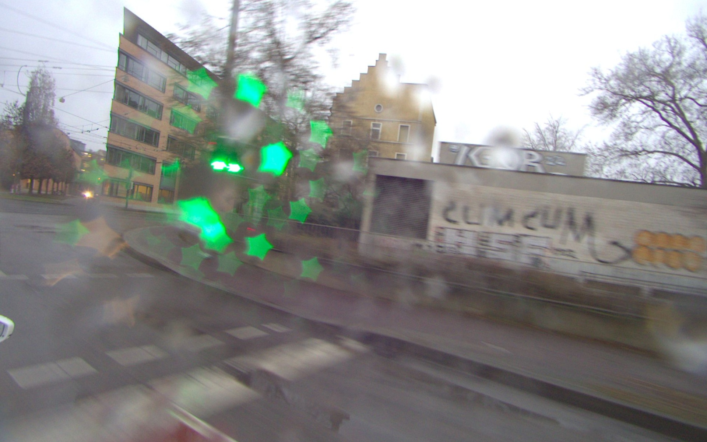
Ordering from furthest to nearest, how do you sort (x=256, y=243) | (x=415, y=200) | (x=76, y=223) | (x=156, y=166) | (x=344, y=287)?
(x=156, y=166) → (x=415, y=200) → (x=76, y=223) → (x=256, y=243) → (x=344, y=287)

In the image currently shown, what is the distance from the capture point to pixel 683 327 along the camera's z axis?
6.04 meters

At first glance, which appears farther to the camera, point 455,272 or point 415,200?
point 415,200

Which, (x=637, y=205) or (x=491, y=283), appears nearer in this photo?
(x=491, y=283)

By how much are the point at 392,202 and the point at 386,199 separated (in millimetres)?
453

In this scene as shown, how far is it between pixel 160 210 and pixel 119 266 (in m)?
47.3

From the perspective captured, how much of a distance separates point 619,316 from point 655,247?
13.3 m

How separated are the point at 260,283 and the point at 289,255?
1212 millimetres

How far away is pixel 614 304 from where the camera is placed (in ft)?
22.6

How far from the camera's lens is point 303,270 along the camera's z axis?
9133 millimetres

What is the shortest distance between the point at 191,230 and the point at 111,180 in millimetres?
36843

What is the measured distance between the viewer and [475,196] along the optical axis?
58.5 feet

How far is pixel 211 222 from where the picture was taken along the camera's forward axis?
10554mm

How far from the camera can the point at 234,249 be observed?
1084cm

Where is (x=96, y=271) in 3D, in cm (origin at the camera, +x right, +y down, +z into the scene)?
(-519, 78, 728)

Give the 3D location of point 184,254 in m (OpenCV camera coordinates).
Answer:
(-4.95, 0.66, 10.53)

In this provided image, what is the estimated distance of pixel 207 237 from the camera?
10479 mm

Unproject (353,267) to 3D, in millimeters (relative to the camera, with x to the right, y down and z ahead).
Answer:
(-30, 825, 8415)

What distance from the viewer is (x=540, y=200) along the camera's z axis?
17.3 metres

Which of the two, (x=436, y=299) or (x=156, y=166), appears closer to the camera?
(x=436, y=299)

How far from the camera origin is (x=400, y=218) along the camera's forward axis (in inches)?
912

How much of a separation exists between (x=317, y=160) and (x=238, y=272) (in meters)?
6.77

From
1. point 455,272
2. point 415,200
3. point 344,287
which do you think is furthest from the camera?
point 415,200
